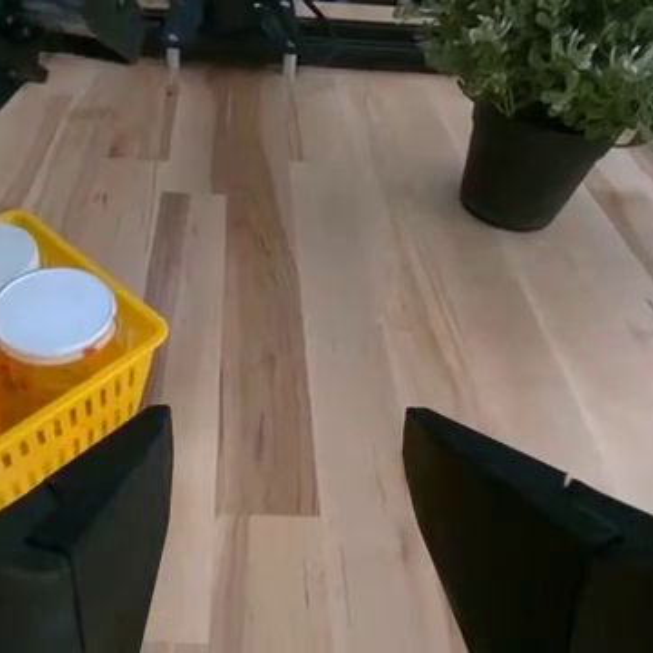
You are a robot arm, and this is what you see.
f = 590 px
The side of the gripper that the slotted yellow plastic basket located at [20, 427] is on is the left.
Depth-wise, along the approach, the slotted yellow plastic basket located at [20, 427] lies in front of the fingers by 3.1 inches.
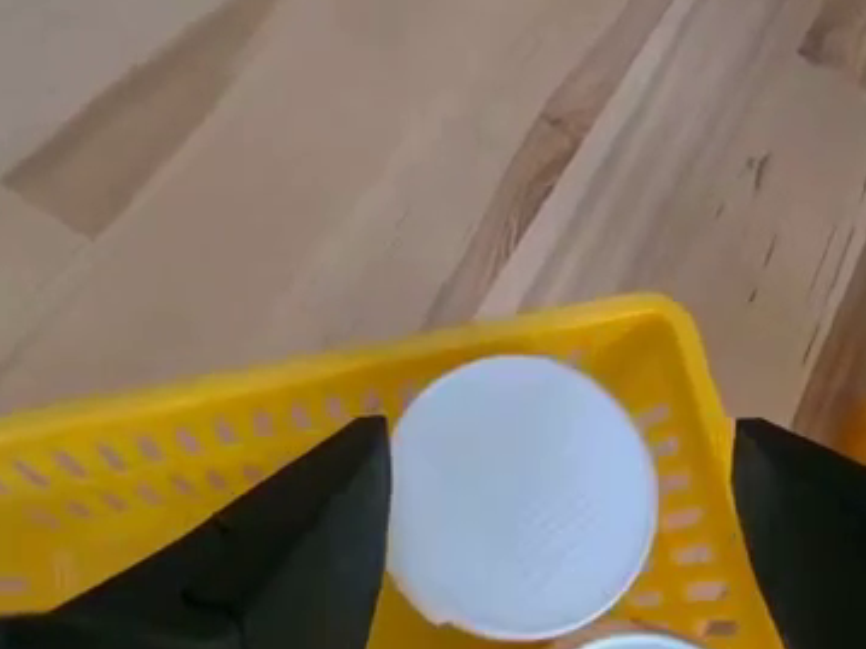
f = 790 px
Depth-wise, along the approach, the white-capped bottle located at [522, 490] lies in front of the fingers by 0.5 inches.
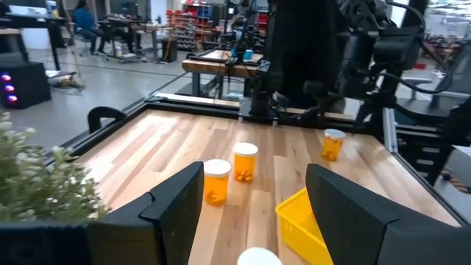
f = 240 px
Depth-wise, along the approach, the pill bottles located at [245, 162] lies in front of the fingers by 12.0 inches.
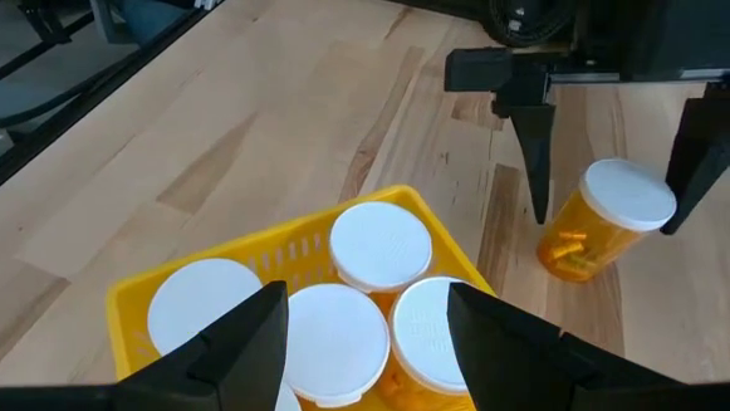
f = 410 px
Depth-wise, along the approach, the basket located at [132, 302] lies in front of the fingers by 2.1 inches.
